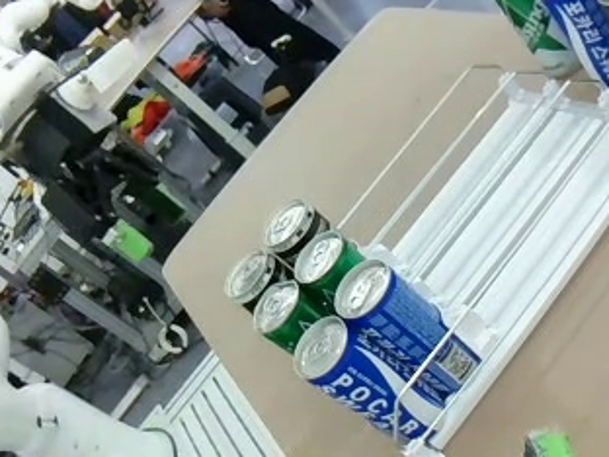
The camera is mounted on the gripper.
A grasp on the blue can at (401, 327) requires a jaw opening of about 5.5 cm.
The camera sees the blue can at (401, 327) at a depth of 52.2 cm.
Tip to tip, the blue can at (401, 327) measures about 13.1 cm.
